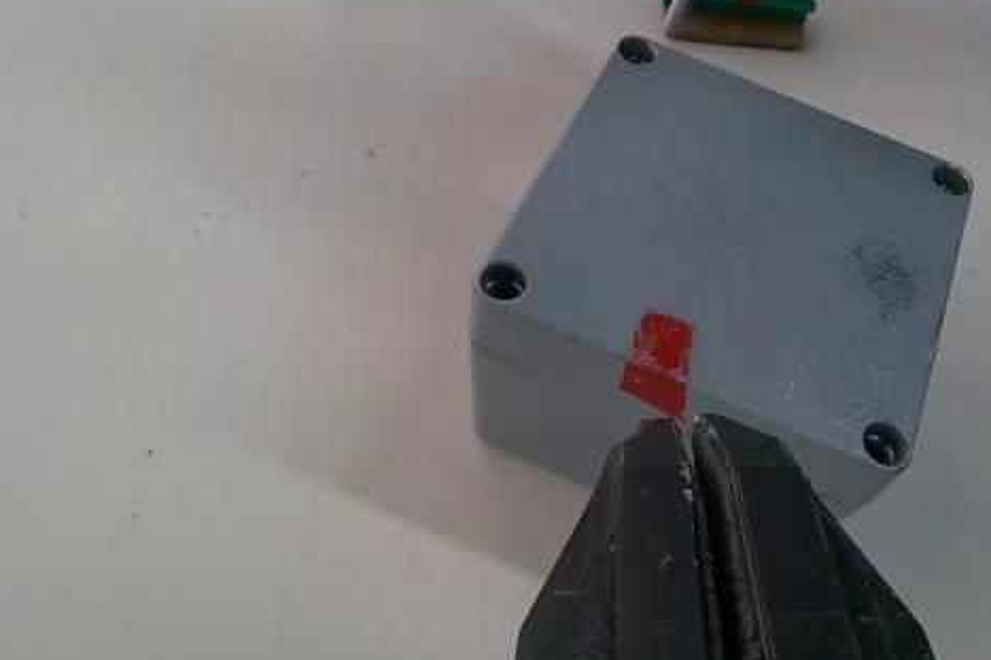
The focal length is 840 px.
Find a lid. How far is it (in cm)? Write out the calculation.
Location: (735, 266)
Edge pixels: (534, 183), (934, 342)
Span in pixels = √((934 - 534)² + (342 - 183)²) = 430 px
Real span ≈ 7.6 cm
Depth = focal length · real span / span in pixels = 840 · 7.6 / 430 = 14.8 cm
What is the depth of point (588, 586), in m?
0.068
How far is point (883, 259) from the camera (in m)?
0.153
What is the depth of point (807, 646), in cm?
6.0
